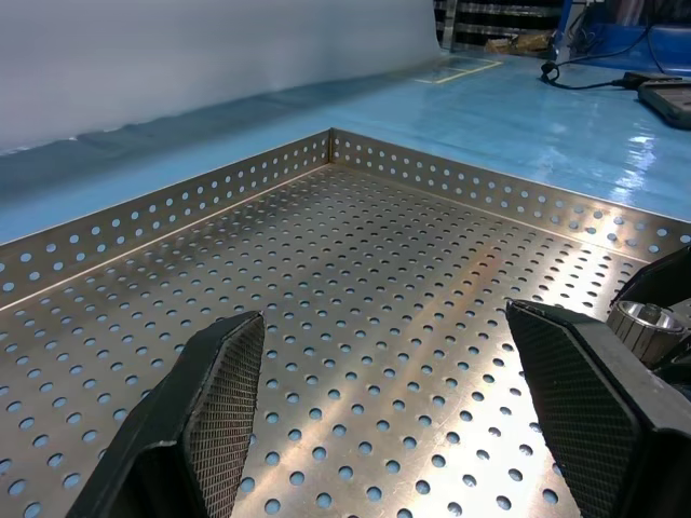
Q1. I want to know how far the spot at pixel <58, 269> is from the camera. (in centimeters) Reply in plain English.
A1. I'd say 27.6 centimetres.

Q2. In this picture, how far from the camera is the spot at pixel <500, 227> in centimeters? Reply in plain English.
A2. That's 36.9 centimetres.

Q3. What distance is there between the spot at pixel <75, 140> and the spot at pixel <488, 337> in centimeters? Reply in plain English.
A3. Estimated: 52.0 centimetres.

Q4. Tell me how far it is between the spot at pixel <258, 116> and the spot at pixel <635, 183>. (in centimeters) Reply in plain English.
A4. Best guess: 48.8 centimetres.

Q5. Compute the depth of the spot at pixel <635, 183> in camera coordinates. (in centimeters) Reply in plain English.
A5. Around 46.2 centimetres.

